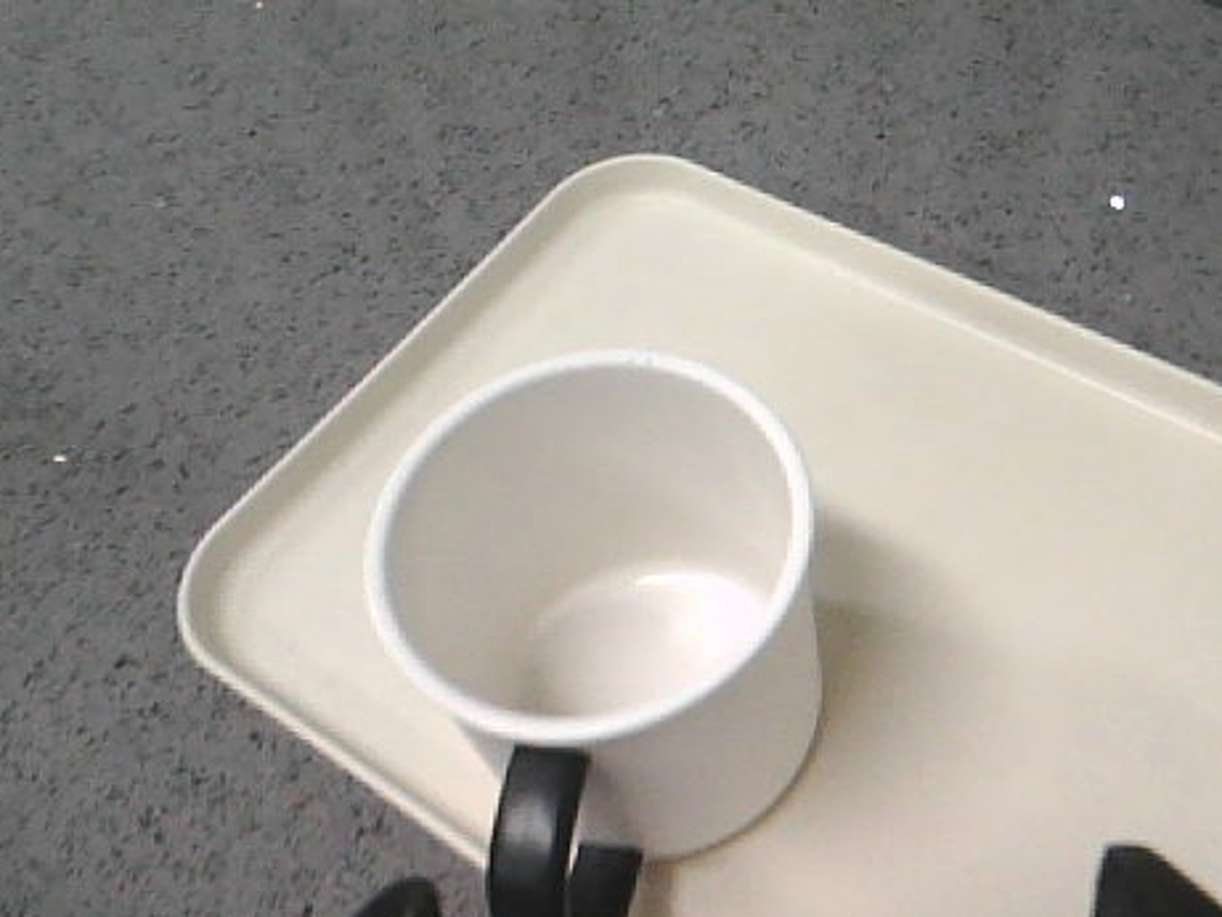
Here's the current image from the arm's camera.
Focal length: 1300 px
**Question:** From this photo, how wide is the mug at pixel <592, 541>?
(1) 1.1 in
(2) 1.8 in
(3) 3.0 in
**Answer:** 3

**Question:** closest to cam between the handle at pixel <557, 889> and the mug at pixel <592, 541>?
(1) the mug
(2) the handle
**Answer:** 2

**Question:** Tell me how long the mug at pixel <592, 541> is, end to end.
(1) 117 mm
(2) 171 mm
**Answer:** 1

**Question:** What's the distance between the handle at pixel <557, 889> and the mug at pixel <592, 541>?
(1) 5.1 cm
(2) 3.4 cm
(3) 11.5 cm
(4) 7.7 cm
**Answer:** 3

